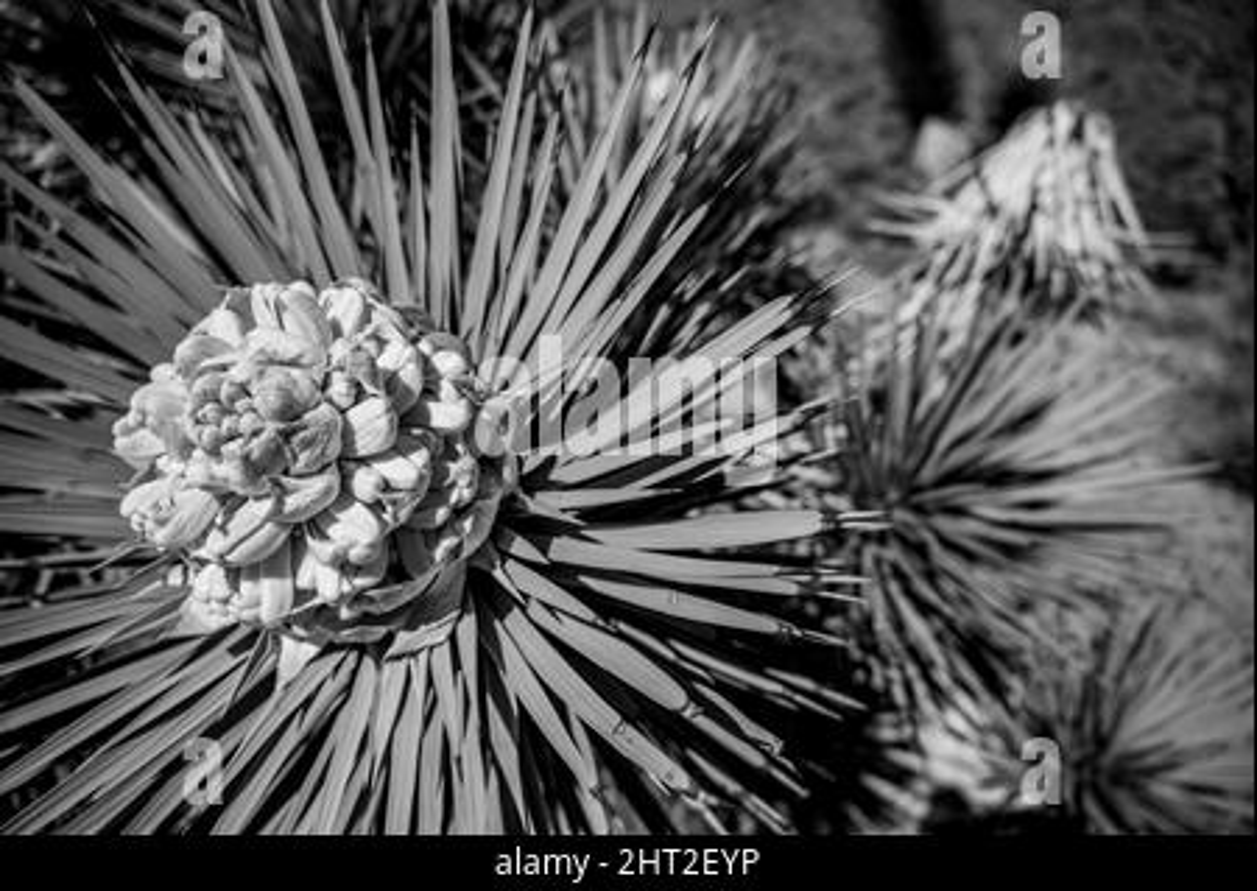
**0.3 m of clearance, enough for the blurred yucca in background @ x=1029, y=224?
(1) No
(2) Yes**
2

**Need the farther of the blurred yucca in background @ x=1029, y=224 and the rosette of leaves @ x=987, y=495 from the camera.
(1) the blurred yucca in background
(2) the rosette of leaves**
1

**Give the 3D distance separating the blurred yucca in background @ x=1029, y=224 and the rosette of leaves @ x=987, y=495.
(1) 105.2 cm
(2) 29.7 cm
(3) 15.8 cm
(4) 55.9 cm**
2

